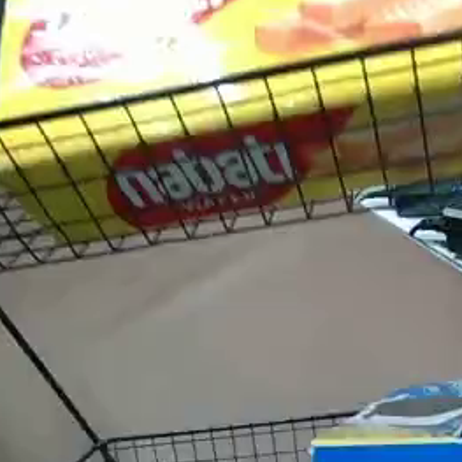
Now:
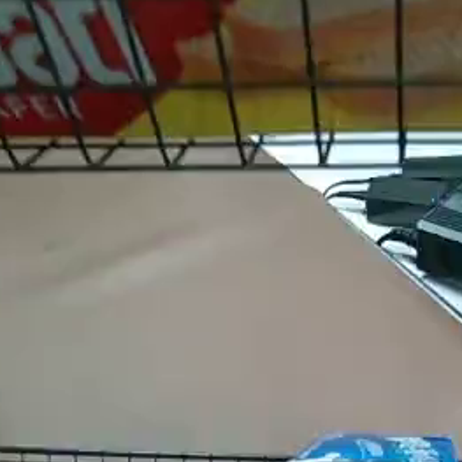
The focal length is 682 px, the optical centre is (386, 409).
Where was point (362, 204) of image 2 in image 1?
[390, 201]
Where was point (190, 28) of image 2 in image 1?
[318, 149]
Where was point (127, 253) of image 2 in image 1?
[196, 278]
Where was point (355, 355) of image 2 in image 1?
[406, 334]
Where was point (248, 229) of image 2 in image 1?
[295, 240]
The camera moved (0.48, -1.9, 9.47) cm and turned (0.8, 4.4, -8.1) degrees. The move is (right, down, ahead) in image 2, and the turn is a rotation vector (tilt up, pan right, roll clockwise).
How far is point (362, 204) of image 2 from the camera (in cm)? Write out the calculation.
In image 1: (390, 201)
Lens distortion: small
Corrected for the turn = (390, 201) rotated by (-0.8, -4.4, 8.1) degrees = (366, 210)
Disparity in y = 210 − 204 = 6 px, too small to triangulate
Depth ≈ 79.2 cm
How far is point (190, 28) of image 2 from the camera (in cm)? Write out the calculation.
In image 1: (318, 149)
Lens distortion: small
Corrected for the turn = (318, 149) rotated by (-0.8, -4.4, 8.1) degrees = (302, 147)
Disparity in y = 147 − 28 = 119 px
Pixels from centre = 147 − 409 = -262 px
Depth = (focal length × move down − pixels from centre × move ahead) ÷ disparity = (682 × (-1.9) − (-262) × 9.47) ÷ 119 = (-1295.8 − (-2481.14)) ÷ 119 = 1185.34 ÷ 119 = 10.0 cm
